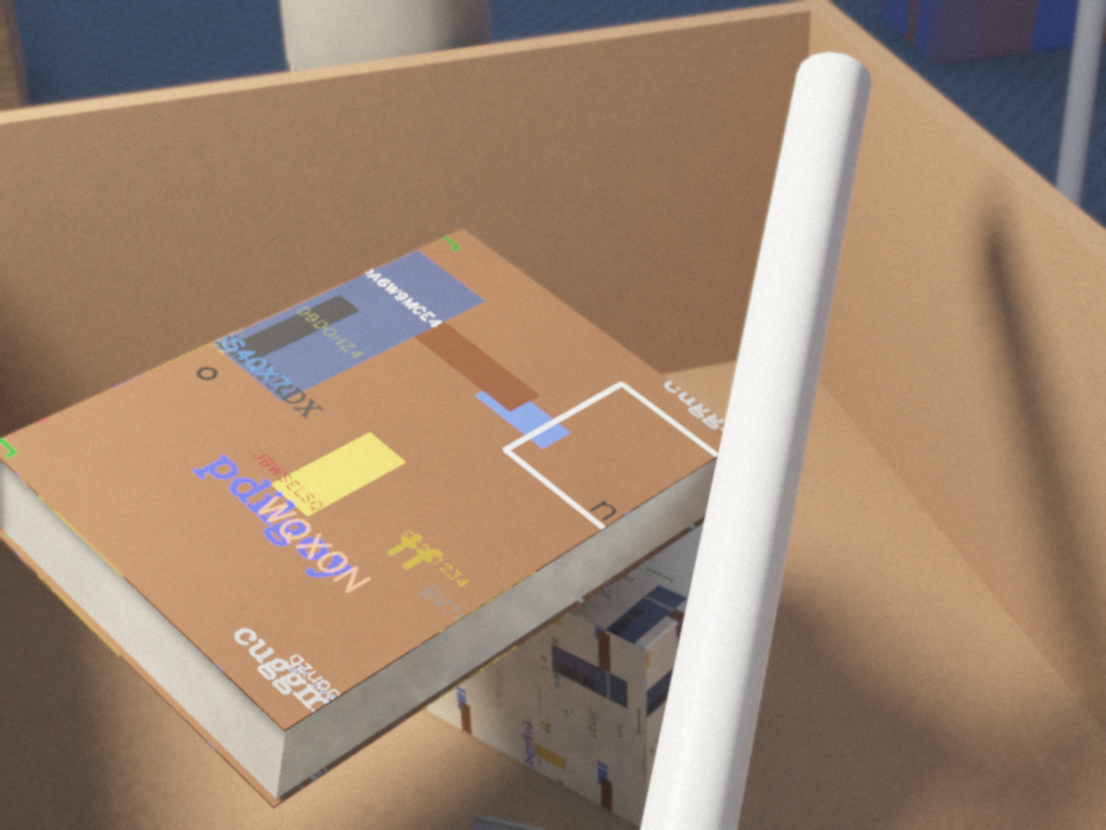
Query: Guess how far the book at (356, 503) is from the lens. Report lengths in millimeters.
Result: 535 mm.
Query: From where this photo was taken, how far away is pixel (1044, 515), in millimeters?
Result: 691 mm.
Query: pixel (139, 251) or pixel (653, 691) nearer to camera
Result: Pixel (653, 691).
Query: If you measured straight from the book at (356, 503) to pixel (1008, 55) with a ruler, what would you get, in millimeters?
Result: 2440 mm.
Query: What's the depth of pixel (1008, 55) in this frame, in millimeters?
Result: 2802 mm.
